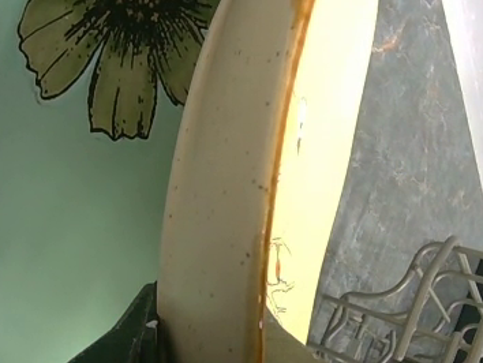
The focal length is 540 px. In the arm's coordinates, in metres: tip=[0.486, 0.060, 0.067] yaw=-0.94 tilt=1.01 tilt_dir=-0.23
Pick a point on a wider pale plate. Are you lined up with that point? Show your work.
Wider pale plate: at (42, 118)
Going straight down, the gripper lands at: (97, 260)
Error right in the picture ≈ -0.019 m
Error up in the picture ≈ 0.047 m
Picture right, in the arm's axes = (cos(yaw), sin(yaw)) = (cos(-0.94), sin(-0.94)) = (0.590, -0.808)
Picture up, in the arm's axes = (-sin(yaw), cos(yaw)) = (0.808, 0.590)
Move = error right × picture right + error up × picture up = -0.019 × (0.590, -0.808) + 0.047 × (0.808, 0.590) = (0.027, 0.043) m
Goal = tip + move = (0.486, 0.060) + (0.027, 0.043) = (0.513, 0.103) m
Length of the move = √(0.027² + 0.043²) = 0.051 m
Lined up (within 0.02 m)? 0.051 ≥ 0.02, so no
